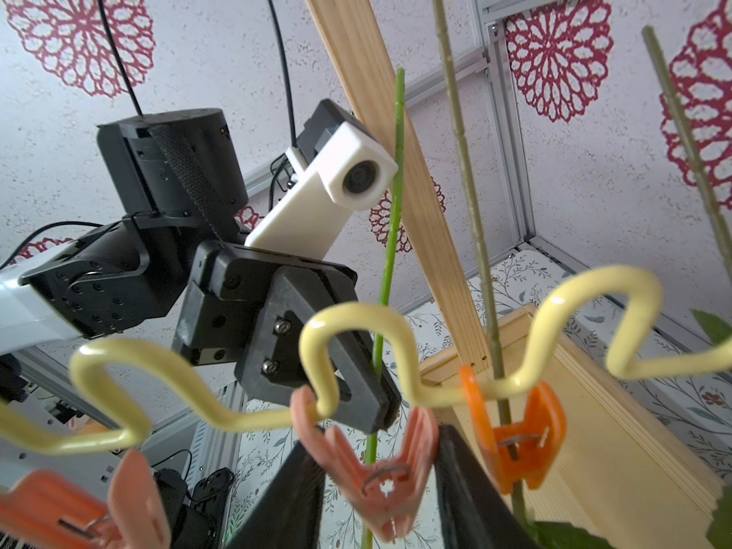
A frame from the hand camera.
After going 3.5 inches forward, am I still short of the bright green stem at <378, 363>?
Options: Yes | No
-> No
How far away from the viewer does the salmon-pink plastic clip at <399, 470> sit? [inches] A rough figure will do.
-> 3 inches
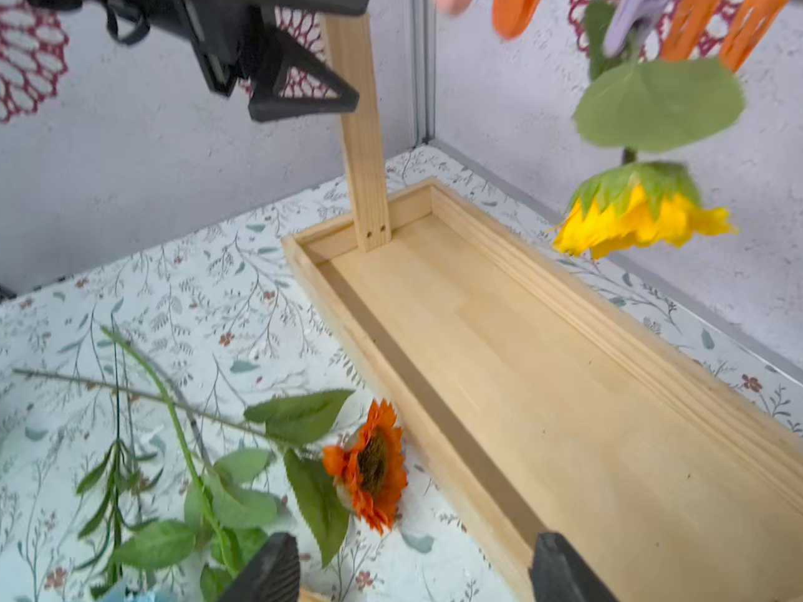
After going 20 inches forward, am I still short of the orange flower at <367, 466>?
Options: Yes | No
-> No
